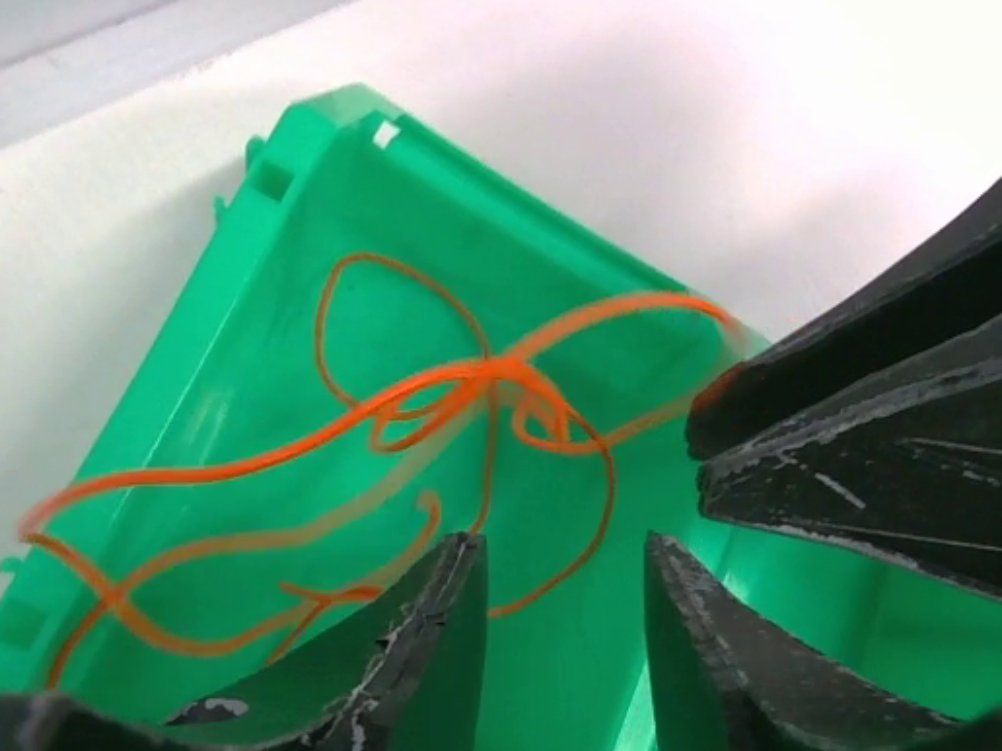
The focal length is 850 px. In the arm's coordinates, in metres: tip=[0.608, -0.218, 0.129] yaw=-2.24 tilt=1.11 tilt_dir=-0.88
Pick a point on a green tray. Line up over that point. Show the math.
Green tray: at (571, 685)
Going straight down, the gripper lands at: (432, 577)
Error right in the picture ≈ 0.021 m
Error up in the picture ≈ -0.027 m
Picture right, in the arm's axes = (cos(yaw), sin(yaw)) = (cos(-2.24), sin(-2.24)) = (-0.620, -0.784)
Picture up, in the arm's axes = (-sin(yaw), cos(yaw)) = (0.784, -0.620)
Move = error right × picture right + error up × picture up = 0.021 × (-0.620, -0.784) + (-0.027) × (0.784, -0.620) = (-0.034, 0.000) m
New position = tip + move = (0.608, -0.218) + (-0.034, 0.000) = (0.574, -0.218) m
Distance to move = √((-0.034)² + 0.000²) = 0.034 m
Already lined up (within 0.02 m)? 0.034 ≥ 0.02, so no
